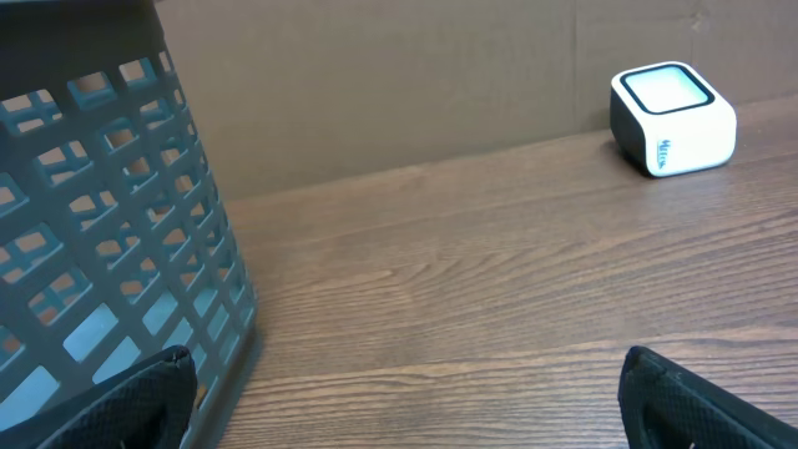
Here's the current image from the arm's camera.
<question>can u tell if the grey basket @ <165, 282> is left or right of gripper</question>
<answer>left</answer>
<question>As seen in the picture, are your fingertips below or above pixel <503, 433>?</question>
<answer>above</answer>
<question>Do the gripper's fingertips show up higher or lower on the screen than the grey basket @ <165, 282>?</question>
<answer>lower</answer>
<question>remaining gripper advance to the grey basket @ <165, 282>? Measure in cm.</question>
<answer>13.3 cm</answer>
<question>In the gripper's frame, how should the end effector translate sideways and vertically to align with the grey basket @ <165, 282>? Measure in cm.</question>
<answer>14.3 cm to the left, then 6.6 cm down</answer>
